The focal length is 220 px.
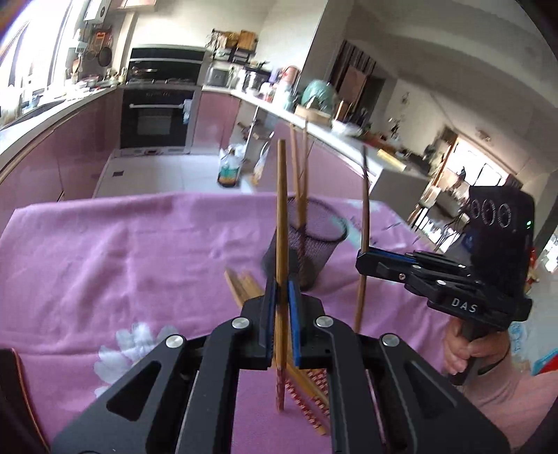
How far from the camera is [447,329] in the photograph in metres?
0.270

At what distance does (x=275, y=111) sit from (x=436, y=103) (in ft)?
17.498

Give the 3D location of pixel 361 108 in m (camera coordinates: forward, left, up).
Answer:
(2.375, -1.066, 1.533)

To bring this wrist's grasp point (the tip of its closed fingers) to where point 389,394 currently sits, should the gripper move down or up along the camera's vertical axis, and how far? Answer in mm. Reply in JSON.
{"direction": "down", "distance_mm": 17}

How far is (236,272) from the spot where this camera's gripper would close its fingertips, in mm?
151

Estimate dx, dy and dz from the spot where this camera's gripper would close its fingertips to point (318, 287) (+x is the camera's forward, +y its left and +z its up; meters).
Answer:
(0.158, -0.053, -0.052)

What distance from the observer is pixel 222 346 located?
0.206 feet

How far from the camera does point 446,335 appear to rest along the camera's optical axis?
259 mm

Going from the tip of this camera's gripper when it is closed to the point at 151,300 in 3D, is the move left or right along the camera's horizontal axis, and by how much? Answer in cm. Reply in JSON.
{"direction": "left", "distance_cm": 14.1}

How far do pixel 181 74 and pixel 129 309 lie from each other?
257.1cm

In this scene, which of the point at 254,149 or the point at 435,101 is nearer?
the point at 254,149

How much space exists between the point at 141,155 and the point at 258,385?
7.829 feet

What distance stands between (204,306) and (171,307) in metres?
0.037

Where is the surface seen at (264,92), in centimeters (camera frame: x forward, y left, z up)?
(166.2, 14.8, 119.3)

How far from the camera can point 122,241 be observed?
0.233 m

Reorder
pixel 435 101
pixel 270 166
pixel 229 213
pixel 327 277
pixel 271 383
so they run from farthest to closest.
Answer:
pixel 435 101, pixel 270 166, pixel 229 213, pixel 327 277, pixel 271 383

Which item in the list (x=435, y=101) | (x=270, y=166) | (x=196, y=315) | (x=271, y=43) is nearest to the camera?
(x=196, y=315)

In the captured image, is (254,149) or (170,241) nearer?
(170,241)

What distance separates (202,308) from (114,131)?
225.5 centimetres

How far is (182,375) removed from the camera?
0.053 m

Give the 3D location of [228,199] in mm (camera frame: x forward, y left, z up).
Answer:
(367, 92, 45)

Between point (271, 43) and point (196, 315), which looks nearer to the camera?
point (196, 315)

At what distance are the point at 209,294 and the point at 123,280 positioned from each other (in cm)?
10.8

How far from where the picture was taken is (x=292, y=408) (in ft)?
0.487

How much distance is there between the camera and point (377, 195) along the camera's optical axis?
0.803 metres

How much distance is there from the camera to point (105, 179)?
4.524 ft

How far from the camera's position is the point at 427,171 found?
2297 mm
